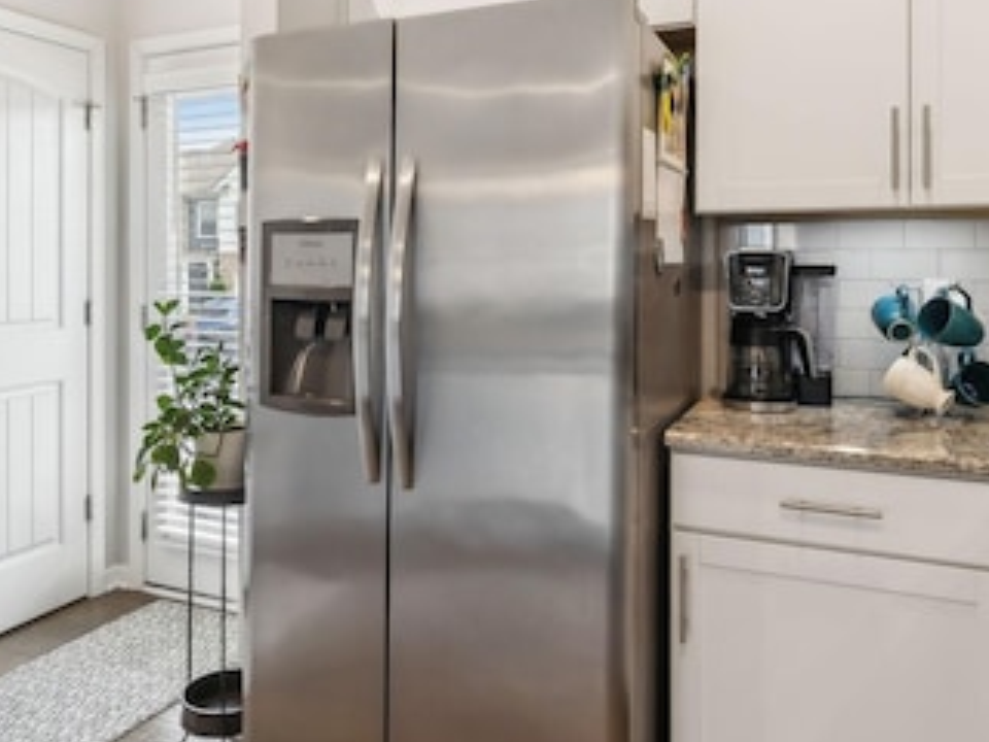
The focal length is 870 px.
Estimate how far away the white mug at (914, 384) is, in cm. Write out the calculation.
Edge pixels: (883, 388), (952, 388)
Physical size ≈ 15.5 cm
Apparent size = 952 - 883 = 69 px
Distance from the camera = focal length × physical size / apparent size = 870 × 15.5 / 69 = 195.4 cm
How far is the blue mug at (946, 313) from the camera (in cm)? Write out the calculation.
Edge pixels: (916, 323), (984, 323)
Physical size ≈ 15.7 cm
Apparent size = 984 - 916 = 68 px
Distance from the camera = focal length × physical size / apparent size = 870 × 15.7 / 68 = 200.9 cm
